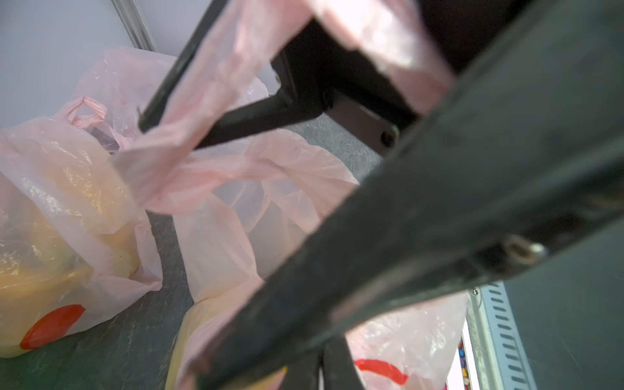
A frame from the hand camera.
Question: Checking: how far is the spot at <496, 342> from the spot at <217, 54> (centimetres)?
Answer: I get 42.3 centimetres.

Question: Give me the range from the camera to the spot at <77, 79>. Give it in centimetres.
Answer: Its depth is about 47.9 centimetres.

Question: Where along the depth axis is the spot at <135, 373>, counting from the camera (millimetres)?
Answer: It's roughly 240 millimetres from the lens.

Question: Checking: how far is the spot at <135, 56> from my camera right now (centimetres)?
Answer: Estimated at 52.0 centimetres.

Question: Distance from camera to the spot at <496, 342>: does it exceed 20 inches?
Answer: No

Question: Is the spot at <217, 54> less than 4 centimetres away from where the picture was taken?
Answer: No

